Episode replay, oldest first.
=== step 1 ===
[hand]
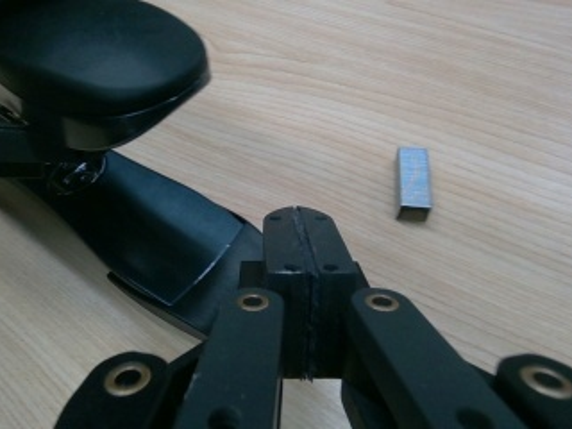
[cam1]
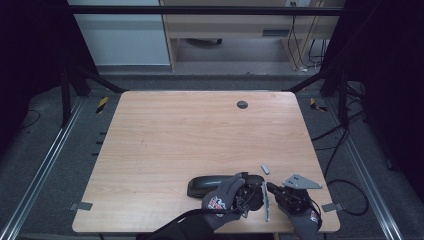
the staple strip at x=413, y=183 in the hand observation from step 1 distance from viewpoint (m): 0.168
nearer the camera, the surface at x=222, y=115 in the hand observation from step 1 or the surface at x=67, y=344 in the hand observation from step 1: surface at x=67, y=344 in the hand observation from step 1
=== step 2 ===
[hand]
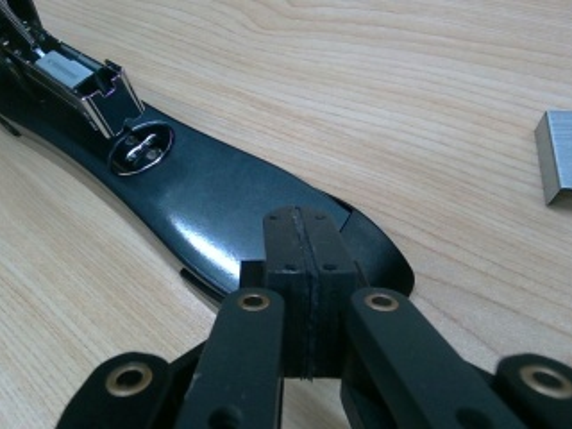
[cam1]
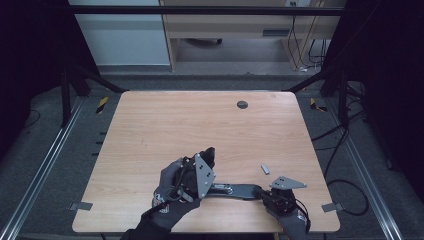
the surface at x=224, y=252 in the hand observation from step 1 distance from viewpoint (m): 0.145
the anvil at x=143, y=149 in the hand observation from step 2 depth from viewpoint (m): 0.145
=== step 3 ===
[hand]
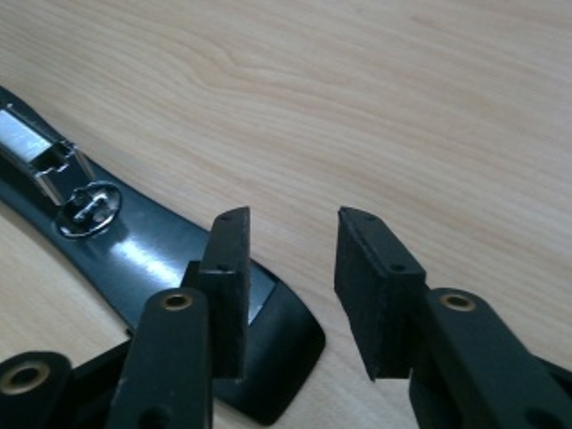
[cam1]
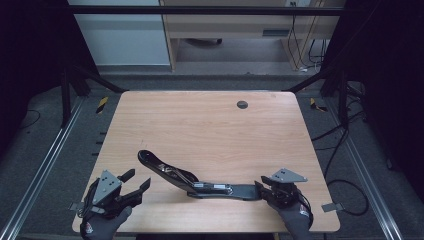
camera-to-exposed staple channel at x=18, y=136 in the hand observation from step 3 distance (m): 0.141
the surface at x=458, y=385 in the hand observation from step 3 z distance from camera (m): 0.056
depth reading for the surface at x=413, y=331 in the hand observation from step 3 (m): 0.076
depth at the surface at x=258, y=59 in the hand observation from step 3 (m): 0.240
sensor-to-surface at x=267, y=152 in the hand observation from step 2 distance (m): 0.159
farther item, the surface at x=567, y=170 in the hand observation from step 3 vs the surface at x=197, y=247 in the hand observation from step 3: surface at x=567, y=170 in the hand observation from step 3
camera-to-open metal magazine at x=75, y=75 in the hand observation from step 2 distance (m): 0.129
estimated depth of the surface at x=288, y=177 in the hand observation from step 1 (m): 0.185
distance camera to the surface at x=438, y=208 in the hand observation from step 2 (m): 0.135
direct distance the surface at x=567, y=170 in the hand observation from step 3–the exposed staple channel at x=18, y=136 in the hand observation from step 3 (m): 0.243
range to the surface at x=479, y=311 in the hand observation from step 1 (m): 0.144
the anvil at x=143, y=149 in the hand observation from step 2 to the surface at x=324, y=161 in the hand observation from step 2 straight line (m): 0.070
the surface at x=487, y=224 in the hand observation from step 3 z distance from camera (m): 0.176
